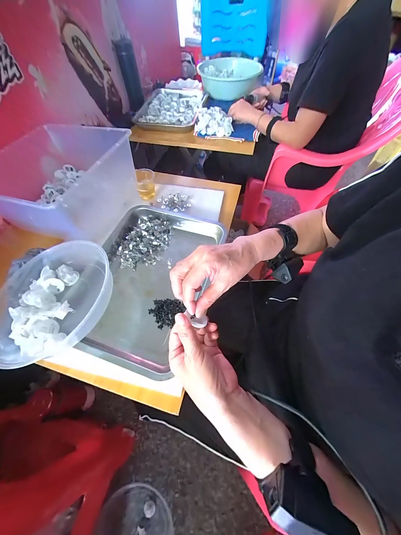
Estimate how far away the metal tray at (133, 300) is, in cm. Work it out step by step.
Opposite edges: (174, 212), (116, 364)
Real span: about 36.4 cm
Apparent span = sqrt((174 - 116)^2 + (364 - 212)^2) = 163 px
Focal length: about 190 px
Depth = focal length * real span / apparent span = 190 * 36.4 / 163 = 42.4 cm
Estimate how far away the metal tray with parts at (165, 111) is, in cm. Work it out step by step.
Opposite edges: (133, 122), (207, 95)
Real span: about 32.9 cm
Apparent span = sqrt((207 - 133)^2 + (122 - 95)^2) = 79 px
Depth = focal length * real span / apparent span = 190 * 32.9 / 79 = 79.1 cm
